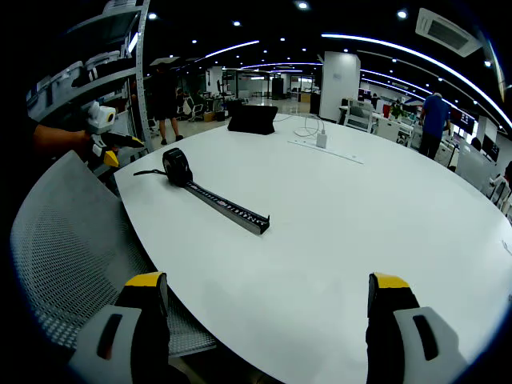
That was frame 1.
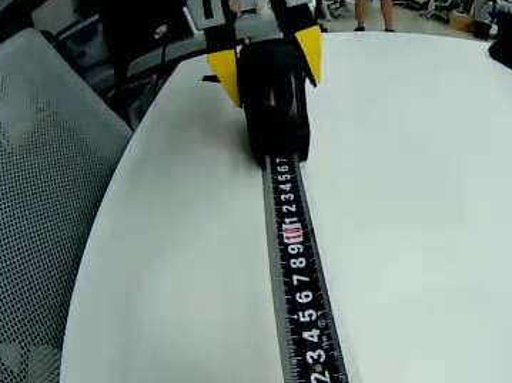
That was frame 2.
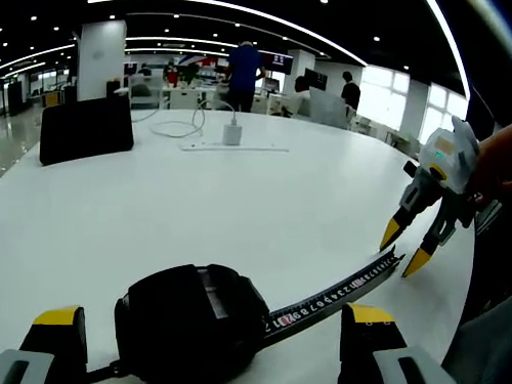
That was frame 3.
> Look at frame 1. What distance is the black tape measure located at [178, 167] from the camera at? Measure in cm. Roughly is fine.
It's 36 cm away.
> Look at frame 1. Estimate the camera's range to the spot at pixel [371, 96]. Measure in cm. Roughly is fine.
Estimated at 434 cm.
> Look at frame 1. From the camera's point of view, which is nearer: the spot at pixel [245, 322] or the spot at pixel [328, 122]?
The spot at pixel [245, 322] is nearer.
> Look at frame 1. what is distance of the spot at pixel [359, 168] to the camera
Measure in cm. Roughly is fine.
It's roughly 47 cm from the lens.
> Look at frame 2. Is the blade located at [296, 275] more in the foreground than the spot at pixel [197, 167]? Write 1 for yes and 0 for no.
1
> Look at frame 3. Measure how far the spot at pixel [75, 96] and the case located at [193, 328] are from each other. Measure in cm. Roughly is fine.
My estimate is 620 cm.
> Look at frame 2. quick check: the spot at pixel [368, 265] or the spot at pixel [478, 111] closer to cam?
The spot at pixel [368, 265] is in front.
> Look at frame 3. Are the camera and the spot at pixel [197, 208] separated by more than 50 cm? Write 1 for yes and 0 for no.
0
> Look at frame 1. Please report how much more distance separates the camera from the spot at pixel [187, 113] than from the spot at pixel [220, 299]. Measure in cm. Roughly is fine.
Roughly 424 cm.
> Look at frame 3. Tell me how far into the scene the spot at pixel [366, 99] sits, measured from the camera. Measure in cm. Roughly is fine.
The spot at pixel [366, 99] sits about 535 cm away.
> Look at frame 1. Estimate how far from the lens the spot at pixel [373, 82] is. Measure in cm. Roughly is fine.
Roughly 431 cm from the viewpoint.
